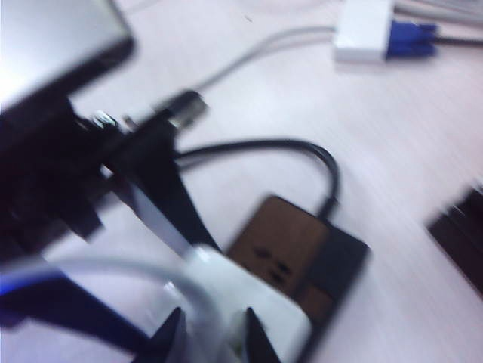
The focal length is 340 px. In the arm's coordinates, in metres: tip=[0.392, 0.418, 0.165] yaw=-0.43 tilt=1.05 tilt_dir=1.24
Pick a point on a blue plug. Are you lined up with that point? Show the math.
Blue plug: pixel (411, 39)
Going straight down, the gripper lands at: (269, 342)
Error right in the image ~ 0.115 m
Error up in the image ~ 0.210 m
Image right, in the arm's axes = (cos(yaw), sin(yaw)) = (cos(-0.43), sin(-0.43)) = (0.909, -0.417)
Image up, in the arm's axes = (-sin(yaw), cos(yaw)) = (0.417, 0.909)
Move = error right * image right + error up * image up = 0.115 * (0.909, -0.417) + 0.210 * (0.417, 0.909) = (0.192, 0.143) m
Goal = tip + move = (0.392, 0.418) + (0.192, 0.143) = (0.584, 0.561) m
Distance to move = sqrt(0.192**2 + 0.143**2) = 0.239 m
Lined up (within 0.02 m)? 0.239 >= 0.02, so no
